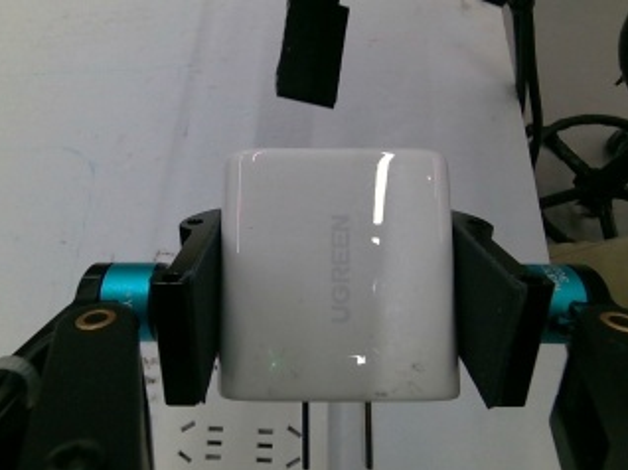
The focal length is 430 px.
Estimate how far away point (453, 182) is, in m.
0.28
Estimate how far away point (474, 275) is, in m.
0.09
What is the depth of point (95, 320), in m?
0.07
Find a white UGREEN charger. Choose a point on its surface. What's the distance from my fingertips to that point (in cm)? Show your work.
Where the fingertips would meet: pixel (329, 265), depth ≈ 11.4 cm
White UGREEN charger: pixel (340, 324), depth ≈ 8.8 cm
Ahead = object depth - fingertip depth = 8.8 - 11.4 = -2.6 cm
Right of the fingertips ≈ 0.0 cm
Down from the fingertips ≈ 1.1 cm
Distance = sqrt(ahead^2 + right^2 + down^2) = sqrt((-2.6)^2 + 0.0^2 + 1.1^2) = 2.8 cm
